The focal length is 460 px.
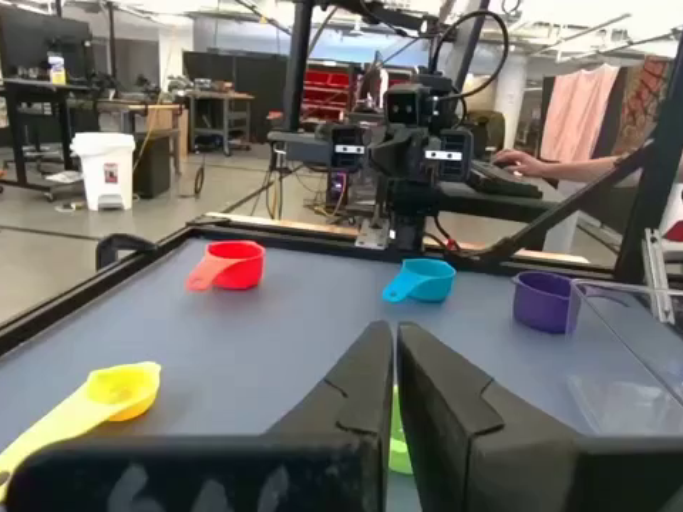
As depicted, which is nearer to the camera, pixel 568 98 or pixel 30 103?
pixel 30 103

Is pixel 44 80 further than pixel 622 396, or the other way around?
pixel 44 80

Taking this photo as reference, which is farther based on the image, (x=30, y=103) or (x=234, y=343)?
(x=30, y=103)

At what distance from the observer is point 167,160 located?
4541 mm

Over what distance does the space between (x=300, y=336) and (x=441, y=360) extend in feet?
1.41

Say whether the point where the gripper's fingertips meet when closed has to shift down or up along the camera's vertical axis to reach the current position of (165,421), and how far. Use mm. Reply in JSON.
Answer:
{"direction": "down", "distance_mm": 108}

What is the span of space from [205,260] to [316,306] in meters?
0.15

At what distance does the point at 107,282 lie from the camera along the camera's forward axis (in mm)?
574

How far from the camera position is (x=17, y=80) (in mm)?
3618

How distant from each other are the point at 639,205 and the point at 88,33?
429.1 centimetres

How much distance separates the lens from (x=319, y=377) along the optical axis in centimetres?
43.0

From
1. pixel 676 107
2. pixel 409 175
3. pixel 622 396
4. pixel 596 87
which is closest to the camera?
pixel 622 396

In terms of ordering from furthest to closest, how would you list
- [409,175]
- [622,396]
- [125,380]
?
[409,175]
[622,396]
[125,380]

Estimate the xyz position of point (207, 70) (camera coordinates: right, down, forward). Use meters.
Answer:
(-1.551, -2.142, 5.358)

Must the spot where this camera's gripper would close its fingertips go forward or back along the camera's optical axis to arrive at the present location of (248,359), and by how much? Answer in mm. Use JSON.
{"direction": "forward", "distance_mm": 343}

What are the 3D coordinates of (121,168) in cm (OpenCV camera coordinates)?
(-177.9, -70.7, 376.6)

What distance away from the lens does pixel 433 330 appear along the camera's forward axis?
1.775 ft

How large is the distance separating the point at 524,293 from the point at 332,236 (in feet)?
1.18

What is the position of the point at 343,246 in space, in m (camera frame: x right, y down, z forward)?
(0.004, -0.015, 0.769)

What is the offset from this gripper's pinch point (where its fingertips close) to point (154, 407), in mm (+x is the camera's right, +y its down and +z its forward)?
(-164, 102, 264)

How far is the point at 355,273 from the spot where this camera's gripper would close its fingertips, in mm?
584

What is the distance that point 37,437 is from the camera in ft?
1.02

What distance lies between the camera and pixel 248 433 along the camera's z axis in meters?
0.35

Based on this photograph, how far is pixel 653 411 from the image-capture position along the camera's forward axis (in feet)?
1.38

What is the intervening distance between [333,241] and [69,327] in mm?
445

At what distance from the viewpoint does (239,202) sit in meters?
4.37

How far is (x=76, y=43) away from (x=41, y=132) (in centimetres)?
93.4
